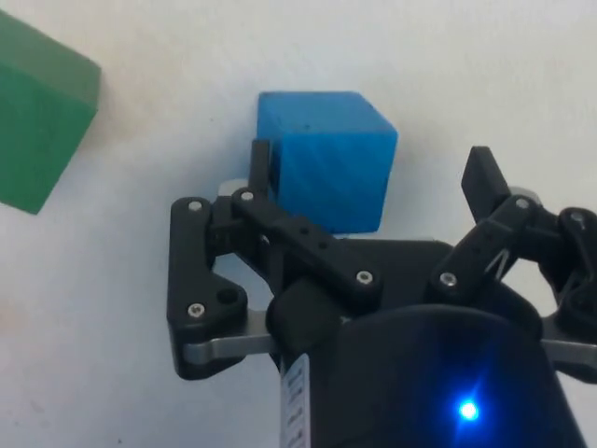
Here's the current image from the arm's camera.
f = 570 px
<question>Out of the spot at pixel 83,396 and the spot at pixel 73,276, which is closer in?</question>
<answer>spot at pixel 73,276</answer>
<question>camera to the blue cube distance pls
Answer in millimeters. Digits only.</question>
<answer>214</answer>
